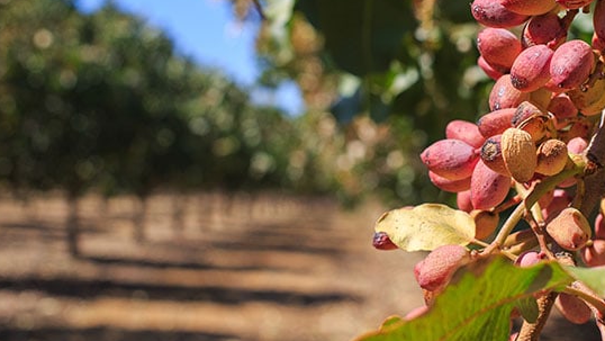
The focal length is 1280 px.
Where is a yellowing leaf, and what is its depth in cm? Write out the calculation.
Pixel: (426, 226)
Edge pixels: (376, 226), (475, 227)
Apparent size = sqrt((475 - 376)^2 + (227 - 226)^2) = 99 px
Physical size: about 3.5 cm
Distance from the camera = focal length * physical size / apparent size = 1280 * 3.5 / 99 = 45.3 cm
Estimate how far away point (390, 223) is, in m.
0.454
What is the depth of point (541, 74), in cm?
44.9
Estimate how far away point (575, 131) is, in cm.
48.0
